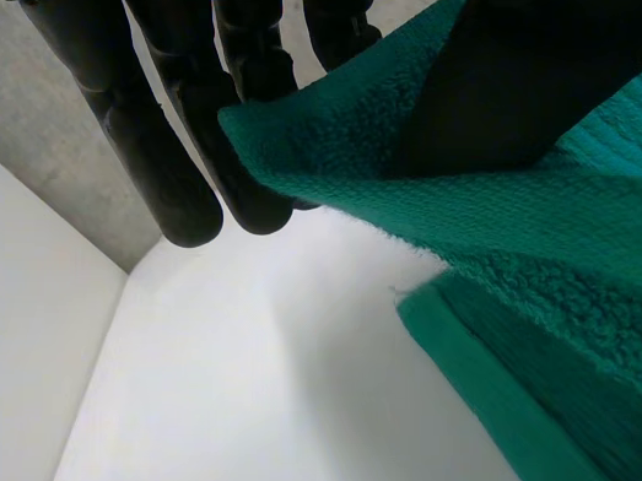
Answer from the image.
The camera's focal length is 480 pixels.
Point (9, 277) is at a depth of 40.7 cm.
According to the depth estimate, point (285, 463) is 18.3 cm from the camera.
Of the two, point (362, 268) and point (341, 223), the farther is point (341, 223).
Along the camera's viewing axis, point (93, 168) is 54.3 cm out.
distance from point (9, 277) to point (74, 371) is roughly 9.9 cm
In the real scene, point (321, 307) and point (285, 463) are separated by 8.4 cm, point to point.
